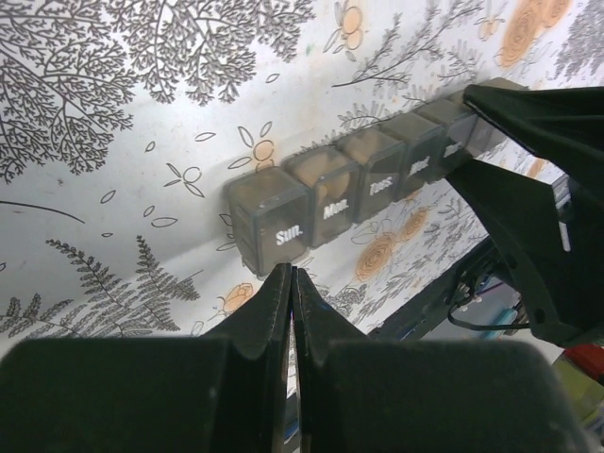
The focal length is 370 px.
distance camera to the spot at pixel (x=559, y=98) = 187 millimetres
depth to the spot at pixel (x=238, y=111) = 133 millimetres
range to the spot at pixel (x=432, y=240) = 321 millimetres
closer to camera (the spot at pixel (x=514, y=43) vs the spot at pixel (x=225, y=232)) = The spot at pixel (x=225, y=232)
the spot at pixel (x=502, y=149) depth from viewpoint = 312 millimetres
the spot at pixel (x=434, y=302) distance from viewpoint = 432 millimetres
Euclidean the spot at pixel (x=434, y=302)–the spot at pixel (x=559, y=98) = 290 millimetres
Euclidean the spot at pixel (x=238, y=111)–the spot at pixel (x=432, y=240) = 239 millimetres
